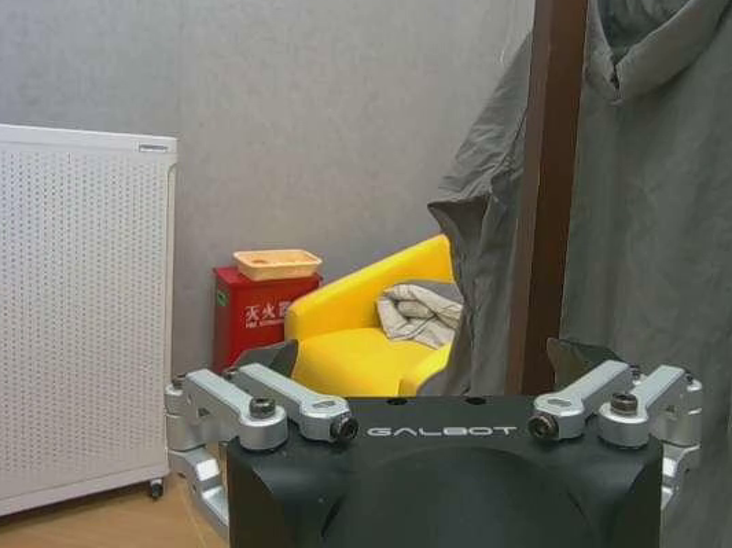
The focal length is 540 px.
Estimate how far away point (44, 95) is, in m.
1.629
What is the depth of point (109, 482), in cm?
153.5
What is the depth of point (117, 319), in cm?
146.9
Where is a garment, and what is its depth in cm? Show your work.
Location: (419, 311)
Endpoints: (414, 339), (422, 282)
Size in pixels = sqrt((422 - 414)^2 + (339 - 282)^2) = 58 px
Physical size: about 20.3 cm
Depth = focal length * physical size / size in pixels = 540 * 20.3 / 58 = 189.0 cm
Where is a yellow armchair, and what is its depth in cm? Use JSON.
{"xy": [346, 359], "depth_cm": 172.9}
